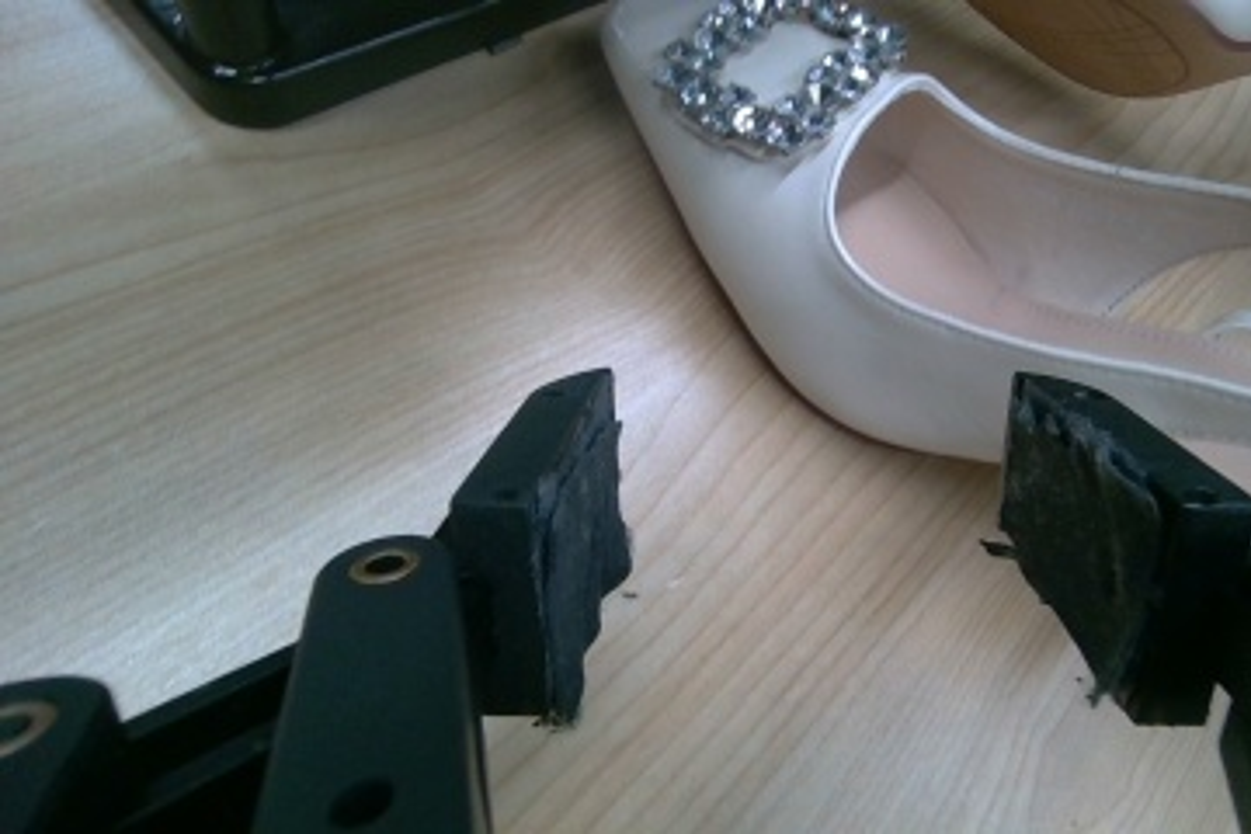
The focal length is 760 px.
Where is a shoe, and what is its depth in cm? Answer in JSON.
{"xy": [929, 251], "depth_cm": 20.4}
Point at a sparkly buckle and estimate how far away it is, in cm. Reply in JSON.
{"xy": [780, 130], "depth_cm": 15.8}
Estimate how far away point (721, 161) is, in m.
0.16
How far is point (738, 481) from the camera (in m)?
0.17
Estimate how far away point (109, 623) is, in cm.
12.0
